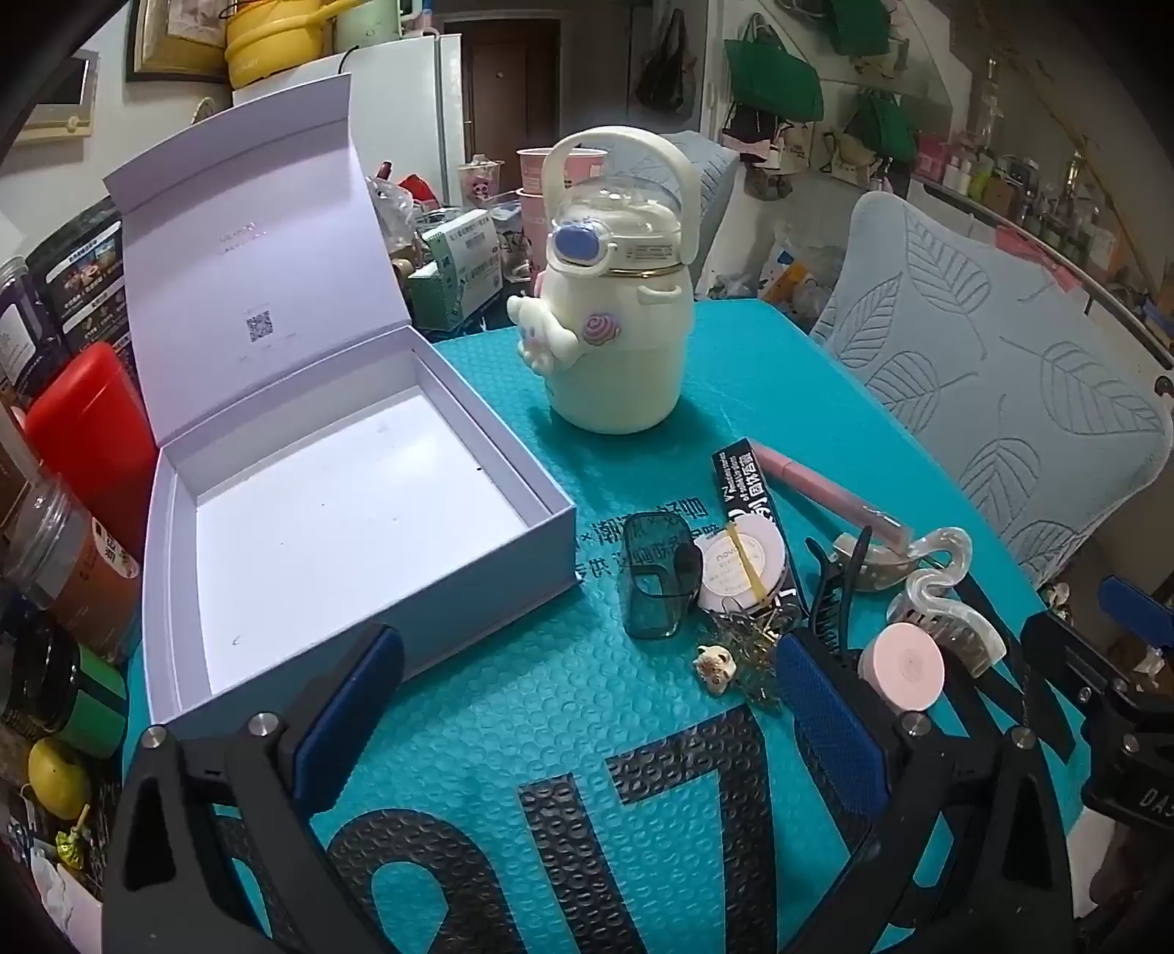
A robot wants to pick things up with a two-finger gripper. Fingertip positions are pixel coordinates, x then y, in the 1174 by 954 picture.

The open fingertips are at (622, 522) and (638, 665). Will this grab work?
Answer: Yes

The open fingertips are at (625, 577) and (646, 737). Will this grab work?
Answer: No

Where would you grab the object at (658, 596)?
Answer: [[594, 583], [711, 589]]

